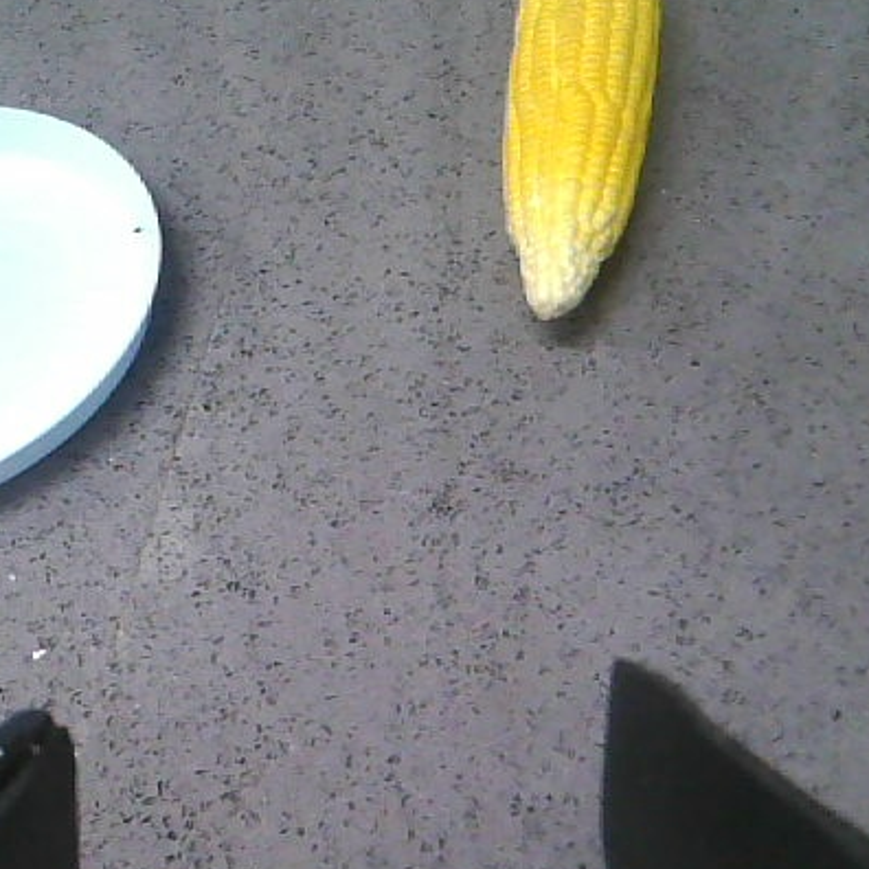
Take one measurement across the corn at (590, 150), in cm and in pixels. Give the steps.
Real size: about 4.5 cm
Edges: (503, 140), (644, 157)
Apparent size = sqrt((644 - 503)^2 + (157 - 140)^2) = 142 px
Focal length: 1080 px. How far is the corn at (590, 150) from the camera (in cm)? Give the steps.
Depth = focal length * real size / apparent size = 1080 * 4.5 / 142 = 34.2 cm
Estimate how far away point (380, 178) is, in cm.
39.8
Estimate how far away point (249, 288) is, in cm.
37.2
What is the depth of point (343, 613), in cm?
29.8
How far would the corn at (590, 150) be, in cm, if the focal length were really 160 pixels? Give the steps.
Depth = focal length * real size / apparent size = 160 * 4.5 / 142 = 5.1 cm
